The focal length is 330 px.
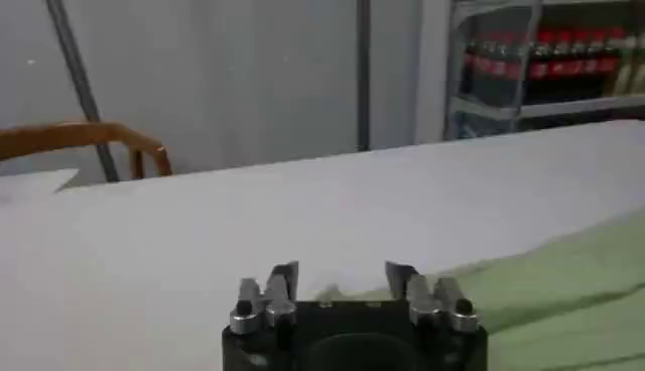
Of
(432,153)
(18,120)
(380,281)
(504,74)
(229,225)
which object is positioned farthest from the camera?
(18,120)

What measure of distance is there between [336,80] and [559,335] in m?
1.52

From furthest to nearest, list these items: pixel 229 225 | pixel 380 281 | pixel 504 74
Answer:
1. pixel 504 74
2. pixel 229 225
3. pixel 380 281

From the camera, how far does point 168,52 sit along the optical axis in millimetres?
1417

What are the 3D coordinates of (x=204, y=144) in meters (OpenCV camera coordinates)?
(-0.578, -0.218, 1.606)

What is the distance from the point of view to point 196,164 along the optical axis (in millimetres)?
1636

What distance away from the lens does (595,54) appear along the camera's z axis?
1.17 meters

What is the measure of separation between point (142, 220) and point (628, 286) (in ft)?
1.78

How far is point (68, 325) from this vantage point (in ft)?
0.95

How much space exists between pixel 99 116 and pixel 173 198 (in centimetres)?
125.1

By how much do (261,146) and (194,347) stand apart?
57.65 inches

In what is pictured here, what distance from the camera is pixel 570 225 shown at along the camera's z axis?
39.1 centimetres

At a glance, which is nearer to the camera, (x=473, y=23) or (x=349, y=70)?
(x=473, y=23)

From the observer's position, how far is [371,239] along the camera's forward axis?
15.14 inches

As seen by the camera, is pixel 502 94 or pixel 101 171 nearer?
pixel 502 94

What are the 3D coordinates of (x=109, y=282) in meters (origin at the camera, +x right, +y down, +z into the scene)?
(-0.219, 0.095, 0.337)

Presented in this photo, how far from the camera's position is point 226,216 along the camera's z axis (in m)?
0.45

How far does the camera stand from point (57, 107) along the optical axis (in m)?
1.40

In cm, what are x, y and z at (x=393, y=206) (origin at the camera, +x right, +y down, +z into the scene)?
(9.5, 2.2, 45.1)

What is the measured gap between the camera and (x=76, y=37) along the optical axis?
1.32 m

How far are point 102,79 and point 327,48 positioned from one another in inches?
38.82

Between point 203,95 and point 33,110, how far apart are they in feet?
2.25

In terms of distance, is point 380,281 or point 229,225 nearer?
point 380,281
